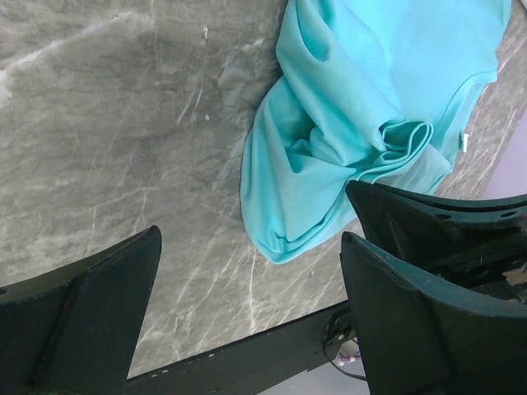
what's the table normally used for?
It gives you a flat surface to put things on and work at.

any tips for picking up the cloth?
Pinch a raised fold from above and lift slowly so it doesn't snag.

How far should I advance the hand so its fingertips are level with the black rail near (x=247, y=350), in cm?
About 2.6 cm

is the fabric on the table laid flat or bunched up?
bunched up and wrinkled

